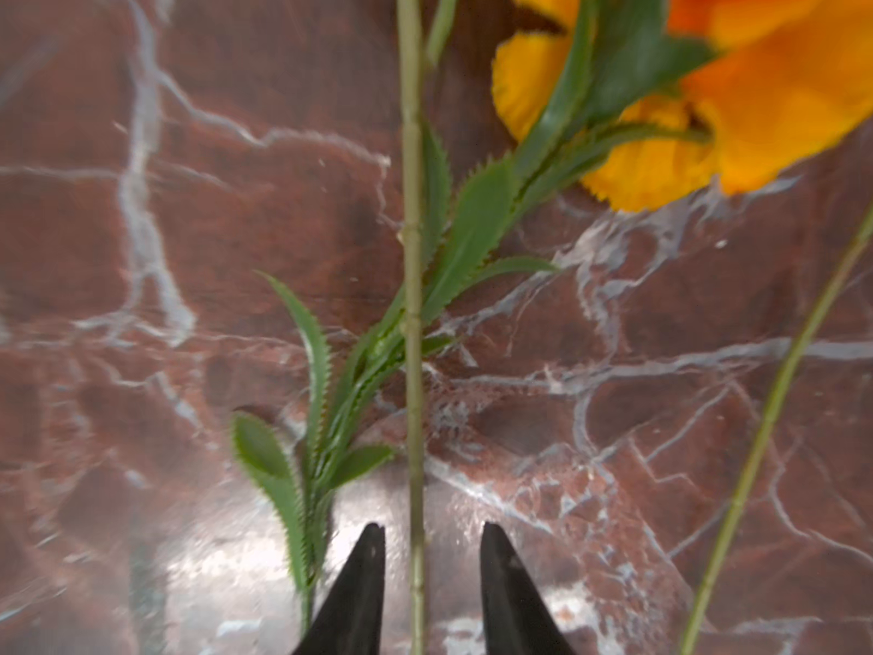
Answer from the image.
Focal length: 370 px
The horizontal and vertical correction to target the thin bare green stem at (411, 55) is 0.6 cm to the left and 10.4 cm up.
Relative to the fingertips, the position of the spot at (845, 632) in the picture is lower.
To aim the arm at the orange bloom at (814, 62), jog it 6.2 cm to the right and 9.7 cm up.
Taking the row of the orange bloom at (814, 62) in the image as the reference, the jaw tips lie below it.
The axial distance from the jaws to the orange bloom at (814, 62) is 0.9 cm.
